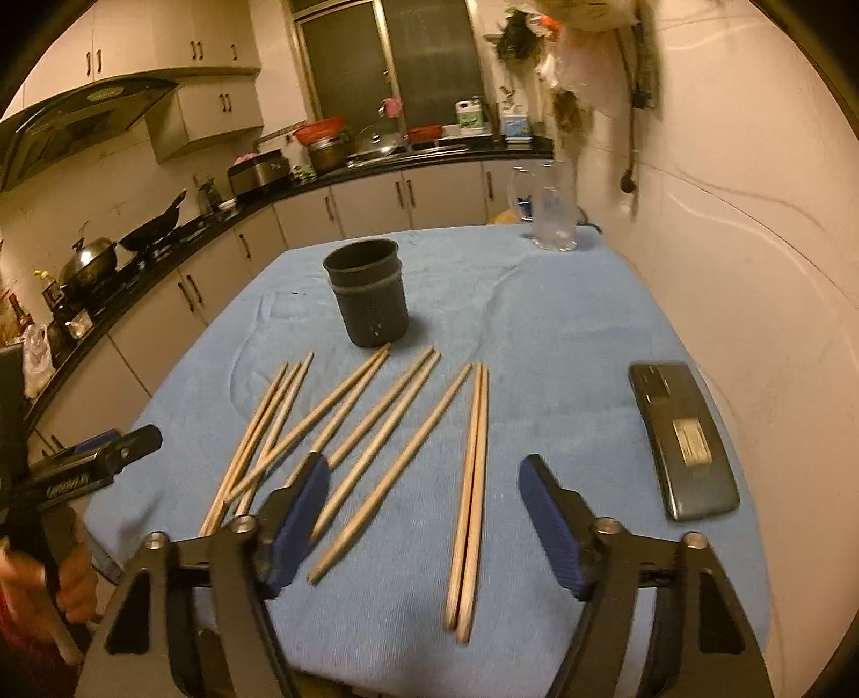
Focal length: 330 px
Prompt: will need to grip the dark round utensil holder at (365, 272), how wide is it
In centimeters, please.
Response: Roughly 7.0 cm.

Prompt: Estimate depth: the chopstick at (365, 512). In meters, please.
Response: The chopstick at (365, 512) sits about 0.213 m away.

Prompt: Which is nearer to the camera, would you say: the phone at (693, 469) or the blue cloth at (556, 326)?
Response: The phone.

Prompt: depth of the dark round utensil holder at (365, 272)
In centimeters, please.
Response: Approximately 30.1 cm.

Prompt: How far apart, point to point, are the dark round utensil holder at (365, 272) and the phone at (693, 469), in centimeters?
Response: Straight line: 33.4 cm.

